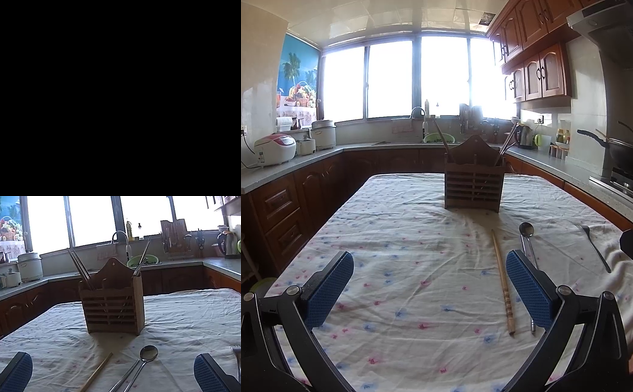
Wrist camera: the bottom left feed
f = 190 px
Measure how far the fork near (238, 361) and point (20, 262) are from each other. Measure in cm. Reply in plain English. Between the fork near (238, 361) and point (20, 262), the distance is 207.8 cm.
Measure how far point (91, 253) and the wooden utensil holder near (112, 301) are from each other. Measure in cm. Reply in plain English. Between point (91, 253) and the wooden utensil holder near (112, 301), the distance is 191.1 cm.
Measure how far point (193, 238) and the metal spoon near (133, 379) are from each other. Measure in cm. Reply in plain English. Between point (193, 238) and the metal spoon near (133, 379), the distance is 185.2 cm.
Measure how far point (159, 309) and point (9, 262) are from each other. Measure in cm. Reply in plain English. Between point (159, 309) and point (9, 262), the distance is 202.4 cm.
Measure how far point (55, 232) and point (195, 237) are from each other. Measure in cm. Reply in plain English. Between point (55, 232) and point (195, 237), the distance is 182.5 cm.
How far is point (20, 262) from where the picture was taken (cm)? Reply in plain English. In camera coordinates, point (20, 262) has a depth of 186.1 cm.
